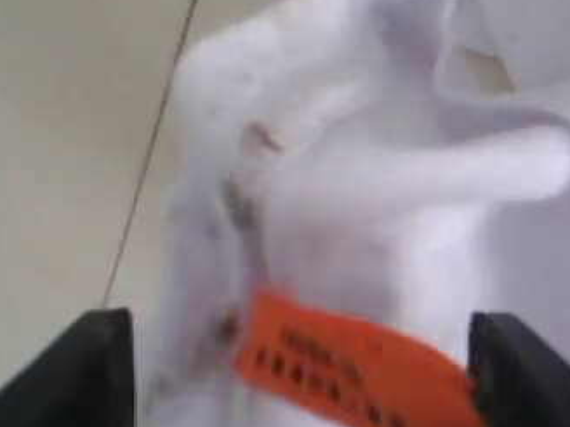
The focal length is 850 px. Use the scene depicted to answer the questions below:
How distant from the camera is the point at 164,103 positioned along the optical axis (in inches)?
16.32

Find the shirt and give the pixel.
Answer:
(525, 167)

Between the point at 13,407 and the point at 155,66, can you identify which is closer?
the point at 13,407

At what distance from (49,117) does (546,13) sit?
0.261 m

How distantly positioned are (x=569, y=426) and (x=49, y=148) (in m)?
0.400

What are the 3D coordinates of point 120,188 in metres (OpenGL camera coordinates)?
(-0.082, 0.013, -0.431)

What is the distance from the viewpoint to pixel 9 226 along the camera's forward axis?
1.545 feet

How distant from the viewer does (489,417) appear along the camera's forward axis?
0.350 feet

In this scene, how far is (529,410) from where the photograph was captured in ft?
0.309

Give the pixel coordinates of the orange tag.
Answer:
(351, 375)

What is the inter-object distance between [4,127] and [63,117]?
43 millimetres

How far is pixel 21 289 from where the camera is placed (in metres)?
0.469

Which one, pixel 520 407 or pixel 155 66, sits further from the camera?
pixel 155 66

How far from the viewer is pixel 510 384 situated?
10.0cm

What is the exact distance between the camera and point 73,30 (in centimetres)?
44.1

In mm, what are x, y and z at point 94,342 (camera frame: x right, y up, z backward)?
(-23, -15, -105)

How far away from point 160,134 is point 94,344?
0.320m

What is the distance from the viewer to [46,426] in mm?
87
